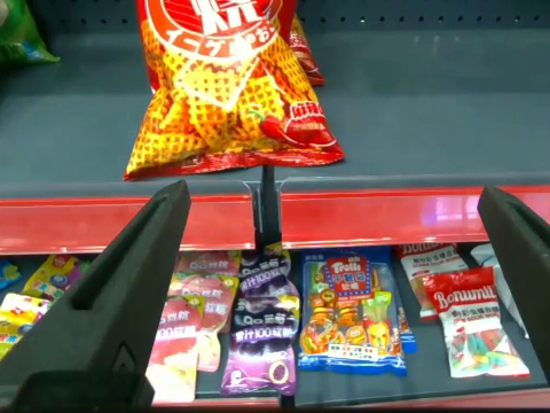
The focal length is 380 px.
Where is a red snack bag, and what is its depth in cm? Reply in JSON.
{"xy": [461, 290], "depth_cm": 65.2}
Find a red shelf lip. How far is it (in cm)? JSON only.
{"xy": [382, 217], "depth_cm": 26.5}
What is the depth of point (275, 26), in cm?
25.6
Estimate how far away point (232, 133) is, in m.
0.248
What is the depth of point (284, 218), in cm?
26.0
